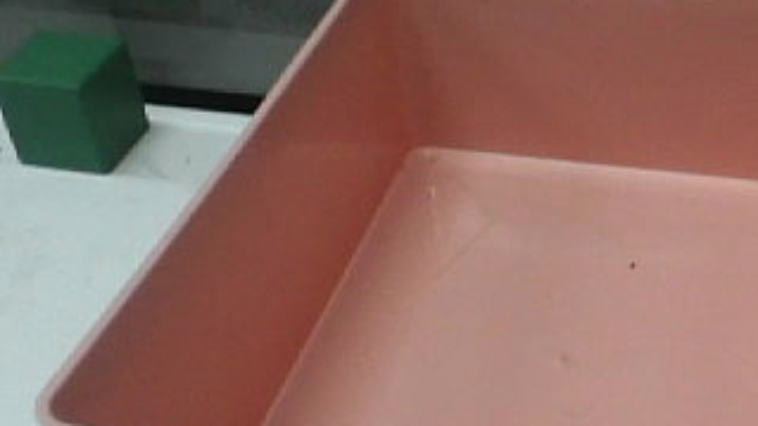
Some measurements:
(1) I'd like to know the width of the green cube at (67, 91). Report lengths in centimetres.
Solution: about 6.5 cm
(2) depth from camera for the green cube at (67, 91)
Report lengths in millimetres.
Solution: about 561 mm
